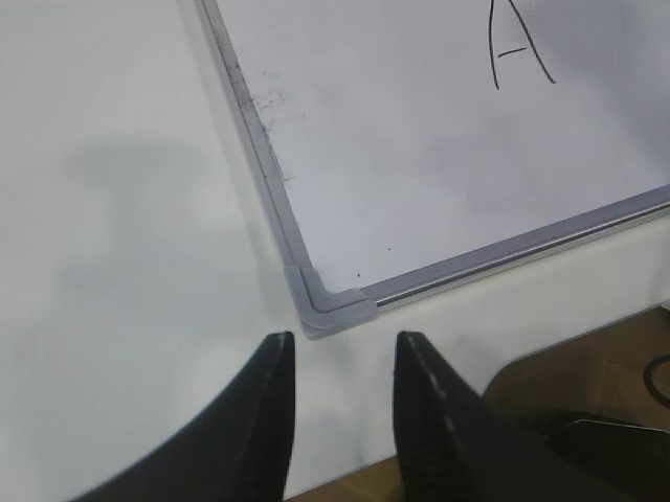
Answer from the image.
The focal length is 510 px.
[request] Between the surface at (x=248, y=480) and the surface at (x=61, y=281), which is further from where the shot was taken?
[reply] the surface at (x=61, y=281)
[request] How far from the camera would you say the surface at (x=340, y=272) is? Round it. Write numbers in words.
[reply] thirty-four centimetres
[request] Looking at this photo, is the surface at (x=273, y=222) or the surface at (x=452, y=402) farther from where the picture was taken?
[reply] the surface at (x=273, y=222)
[request] Give me the depth of the surface at (x=465, y=16). Round it. Write numbers in words.
[reply] forty-three centimetres
